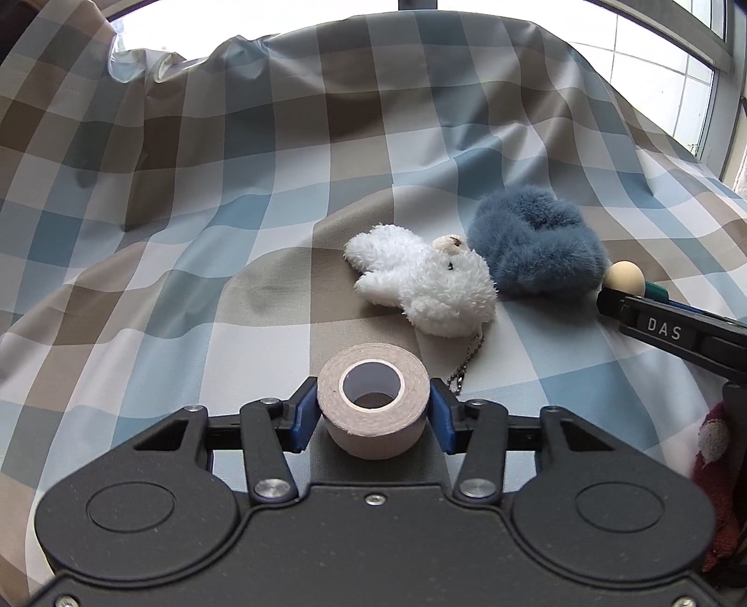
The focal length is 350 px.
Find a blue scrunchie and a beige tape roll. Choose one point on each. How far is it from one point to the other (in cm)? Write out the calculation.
Blue scrunchie: pixel (538, 247), depth ≈ 19.4 cm
Beige tape roll: pixel (372, 388), depth ≈ 14.5 cm
Offset across the image ≈ 12.2 cm
Depth offset = 19.4 - 14.5 = 4.9 cm
Distance = sqrt(offset across the image^2 + depth offset^2) = sqrt(12.2^2 + 4.9^2) = 13.1 cm
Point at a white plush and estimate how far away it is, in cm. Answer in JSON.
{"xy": [444, 293], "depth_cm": 17.2}
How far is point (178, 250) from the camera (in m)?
0.276
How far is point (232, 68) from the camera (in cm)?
32.3
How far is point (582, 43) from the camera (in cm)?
211.6
